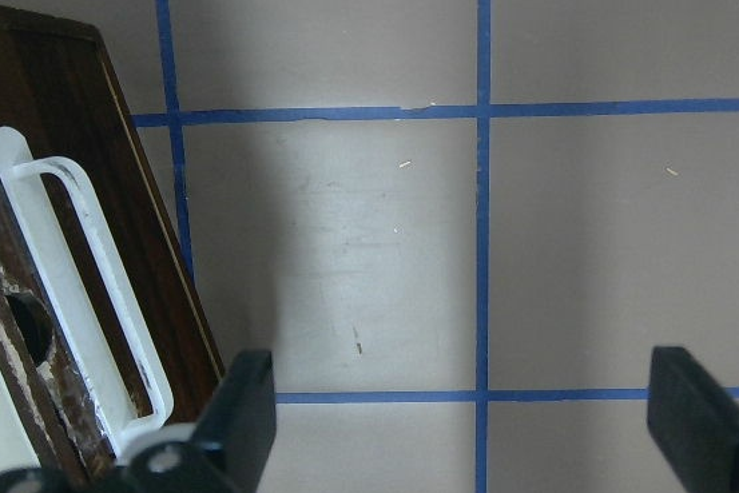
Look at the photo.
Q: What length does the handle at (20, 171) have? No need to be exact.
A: 16 cm
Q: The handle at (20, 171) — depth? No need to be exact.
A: 32 cm
